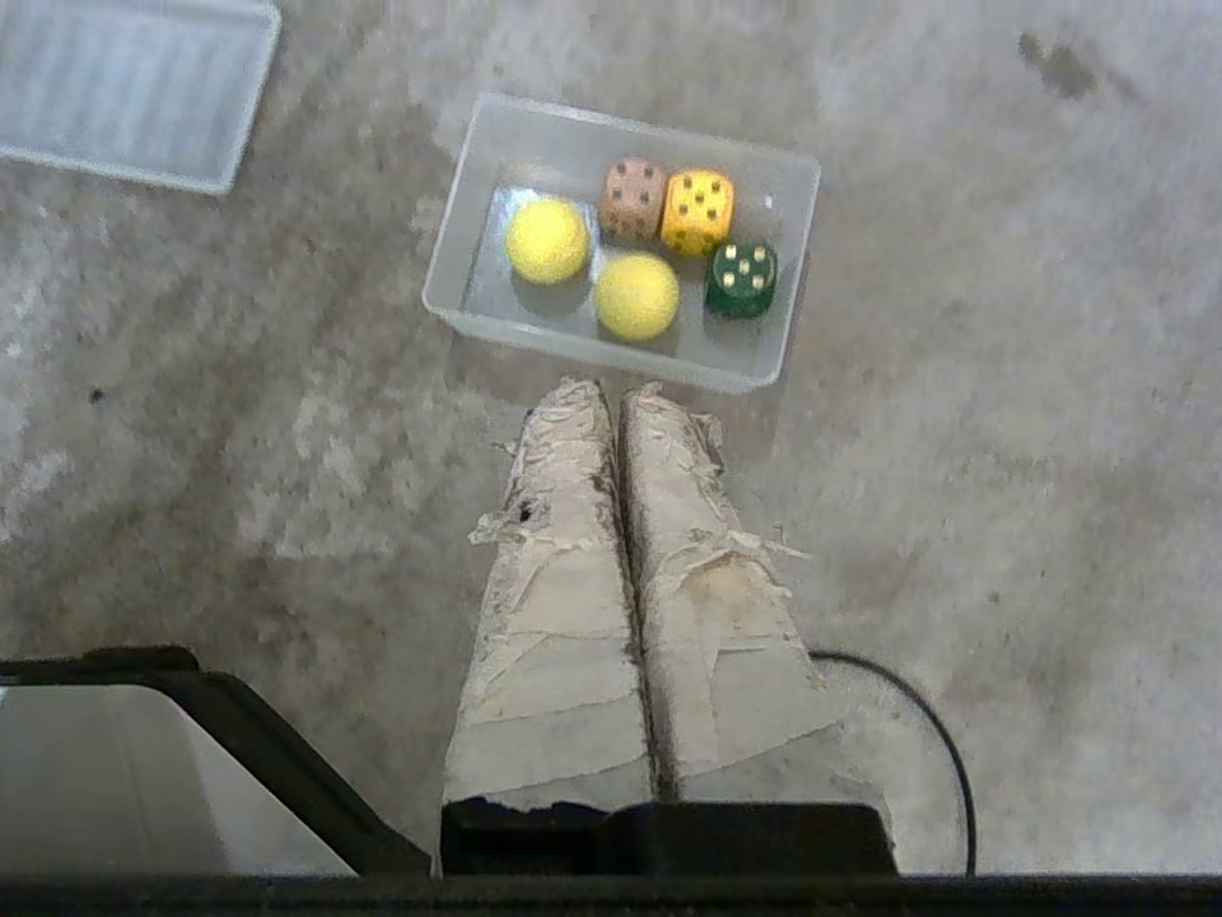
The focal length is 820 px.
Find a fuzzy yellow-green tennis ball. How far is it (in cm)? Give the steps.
Pixel: (546, 233)
Endpoints: (547, 198), (547, 283)
Size in pixels = 283 - 198 = 85 px
True size: about 6.4 cm
Depth = focal length * true size / size in pixels = 820 * 6.4 / 85 = 61.7 cm
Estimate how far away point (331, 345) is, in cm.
68.0
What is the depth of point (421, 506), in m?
0.654
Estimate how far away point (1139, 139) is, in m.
0.667
